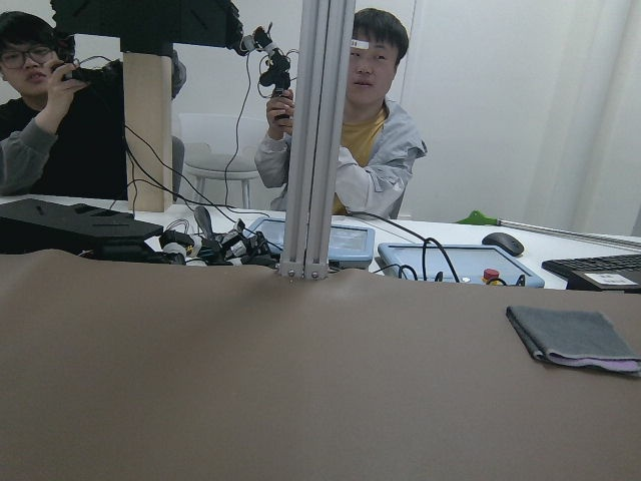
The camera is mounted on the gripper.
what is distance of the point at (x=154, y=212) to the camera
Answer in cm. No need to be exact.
124cm
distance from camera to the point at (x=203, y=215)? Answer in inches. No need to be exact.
40in
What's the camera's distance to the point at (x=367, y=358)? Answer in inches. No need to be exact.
20in
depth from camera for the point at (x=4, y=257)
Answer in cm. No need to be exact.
66cm
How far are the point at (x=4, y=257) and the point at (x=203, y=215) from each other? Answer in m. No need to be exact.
0.41m
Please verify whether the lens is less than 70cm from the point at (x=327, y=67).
yes
